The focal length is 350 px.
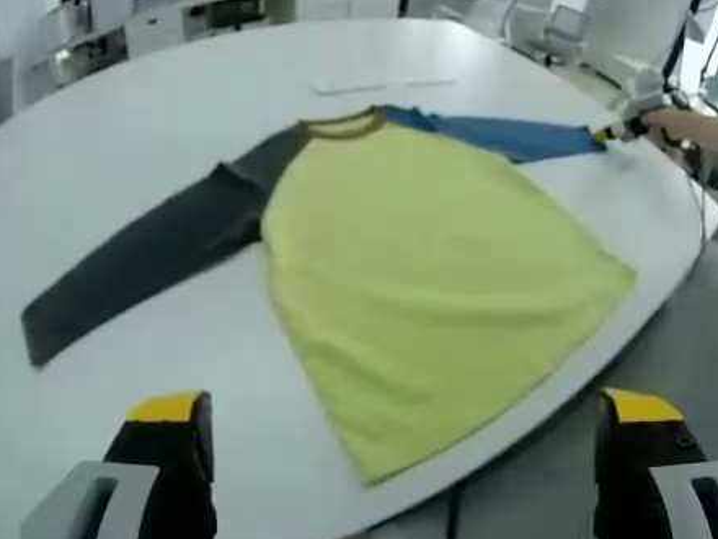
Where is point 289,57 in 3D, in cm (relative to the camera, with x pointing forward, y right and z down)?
(68.1, -17.4, -48.0)

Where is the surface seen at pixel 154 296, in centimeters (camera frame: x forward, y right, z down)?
(29.2, -19.9, 2.8)

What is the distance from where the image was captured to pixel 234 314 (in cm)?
28.7

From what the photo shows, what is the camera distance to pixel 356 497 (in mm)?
202

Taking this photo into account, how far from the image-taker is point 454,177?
0.416 m

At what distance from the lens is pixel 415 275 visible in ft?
1.047

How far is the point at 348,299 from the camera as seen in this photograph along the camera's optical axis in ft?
0.985

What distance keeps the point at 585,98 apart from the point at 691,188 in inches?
14.93

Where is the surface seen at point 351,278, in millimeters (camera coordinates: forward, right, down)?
(314, -7, 8)

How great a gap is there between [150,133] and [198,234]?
294 mm

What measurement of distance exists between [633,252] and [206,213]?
535mm

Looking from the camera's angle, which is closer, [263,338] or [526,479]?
[526,479]

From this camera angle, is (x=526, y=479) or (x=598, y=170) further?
(x=598, y=170)

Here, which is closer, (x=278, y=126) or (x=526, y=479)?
(x=526, y=479)

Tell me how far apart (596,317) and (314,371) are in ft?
0.917

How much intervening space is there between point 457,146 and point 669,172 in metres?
0.546

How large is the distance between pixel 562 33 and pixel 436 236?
12.266 ft

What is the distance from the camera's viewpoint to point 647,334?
27.9 centimetres

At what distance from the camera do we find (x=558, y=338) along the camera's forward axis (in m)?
0.279

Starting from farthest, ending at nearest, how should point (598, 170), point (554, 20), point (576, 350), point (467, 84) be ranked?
point (554, 20), point (467, 84), point (598, 170), point (576, 350)

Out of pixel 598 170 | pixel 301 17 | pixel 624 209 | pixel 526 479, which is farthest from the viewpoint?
pixel 301 17

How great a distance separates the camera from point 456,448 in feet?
0.736

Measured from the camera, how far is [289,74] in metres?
0.614
